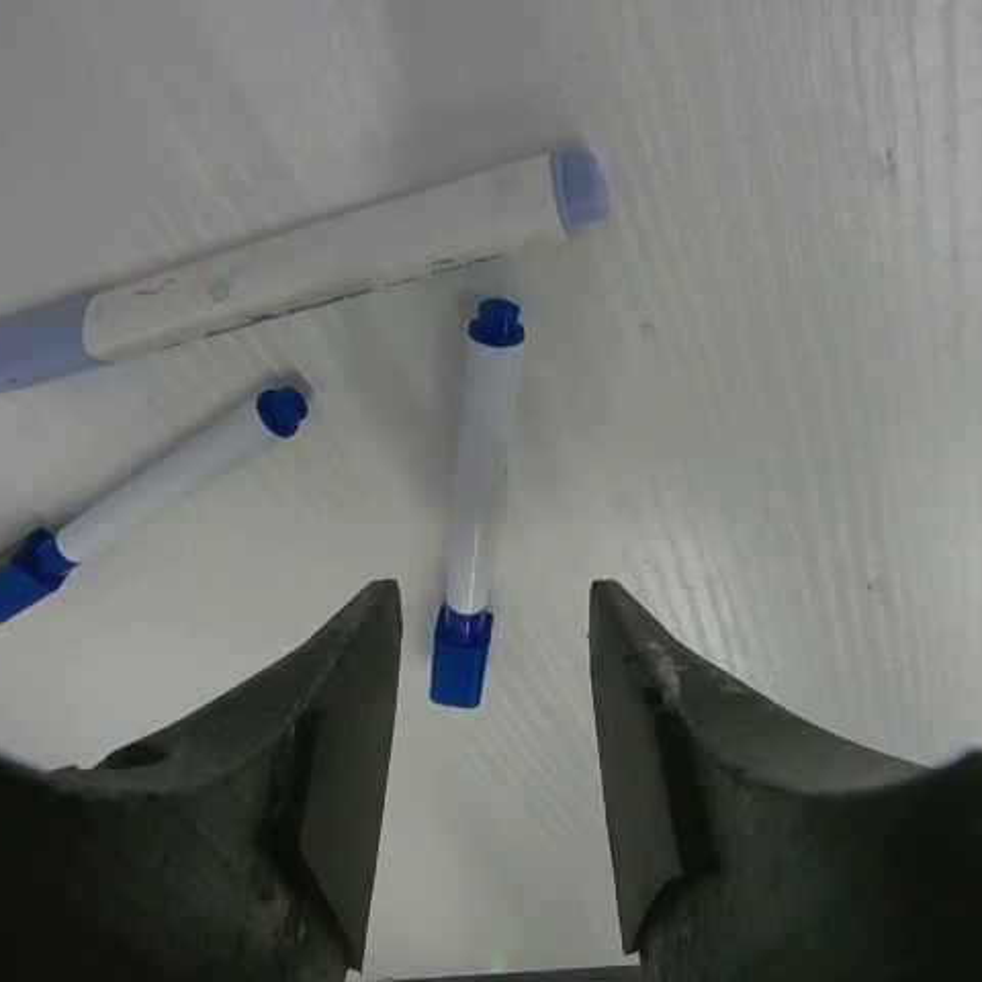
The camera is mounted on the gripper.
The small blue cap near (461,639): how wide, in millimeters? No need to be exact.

Just about 12 mm.

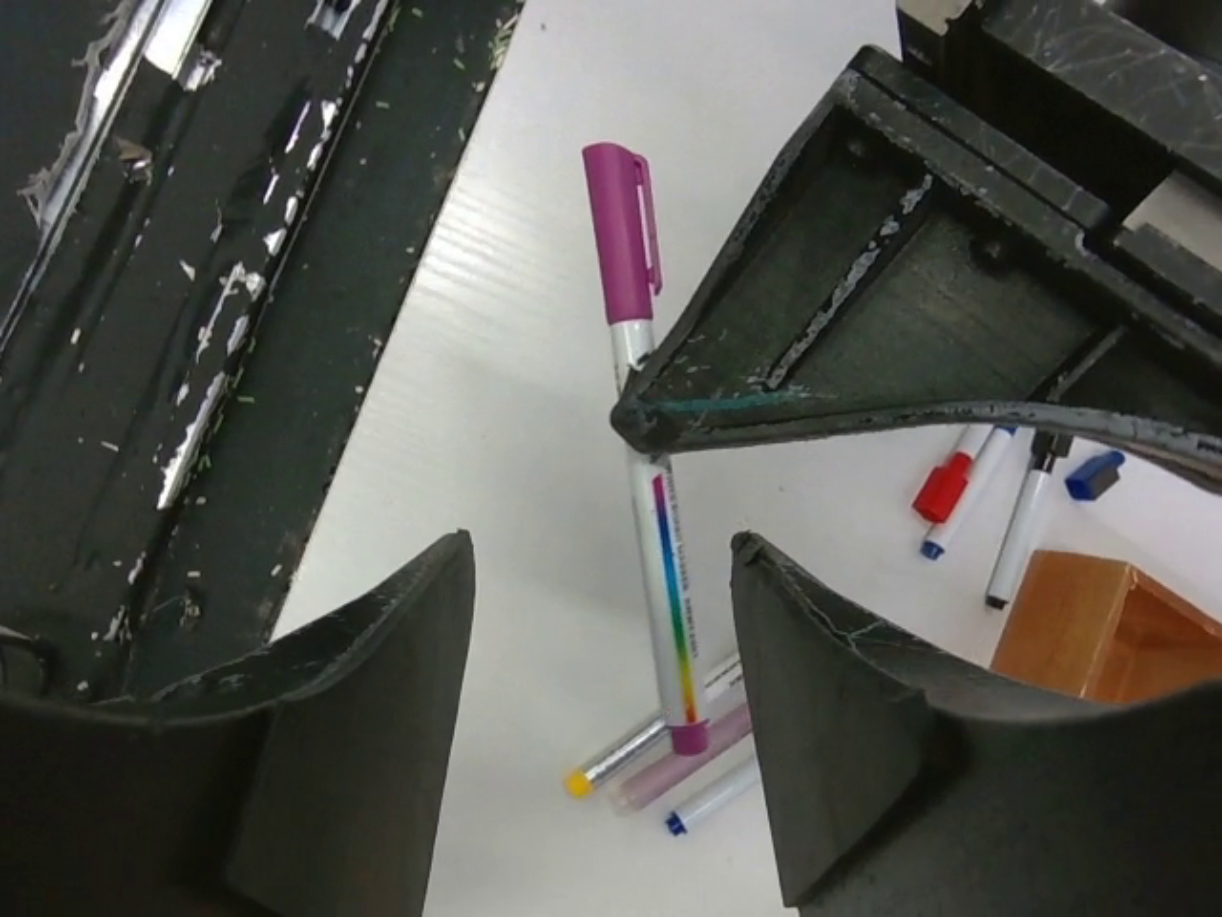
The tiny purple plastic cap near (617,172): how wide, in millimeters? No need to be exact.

Just about 14 mm.

